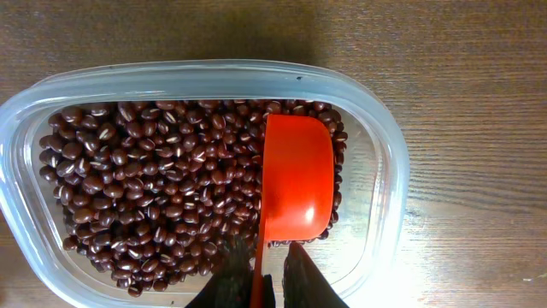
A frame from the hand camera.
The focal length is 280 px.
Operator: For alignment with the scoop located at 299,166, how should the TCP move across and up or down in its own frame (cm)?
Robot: 1 cm right; 2 cm up
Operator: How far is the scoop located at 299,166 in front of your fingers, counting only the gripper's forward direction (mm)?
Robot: Approx. 25 mm
